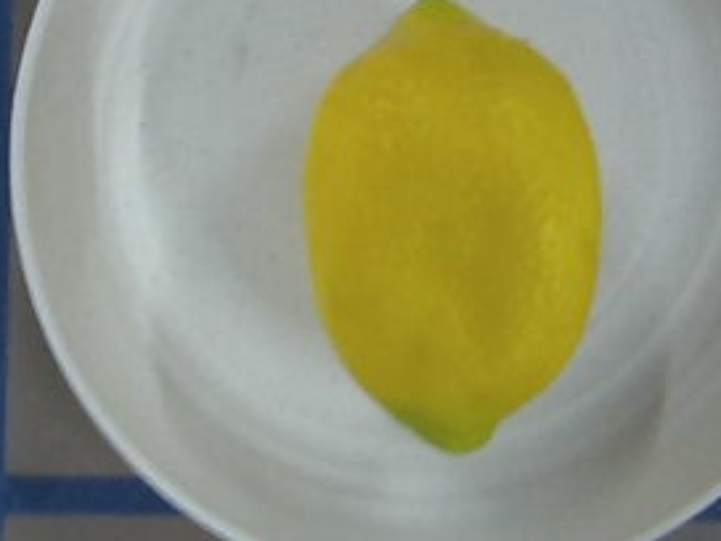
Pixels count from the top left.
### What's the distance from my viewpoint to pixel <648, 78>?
11.9 inches

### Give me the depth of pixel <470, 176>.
9.5 inches

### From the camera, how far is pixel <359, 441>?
12.1 inches

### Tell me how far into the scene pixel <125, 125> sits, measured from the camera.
11.1 inches

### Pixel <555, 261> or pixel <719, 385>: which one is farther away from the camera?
pixel <719, 385>

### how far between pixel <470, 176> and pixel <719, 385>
4.1 inches

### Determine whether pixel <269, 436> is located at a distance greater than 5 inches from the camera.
yes

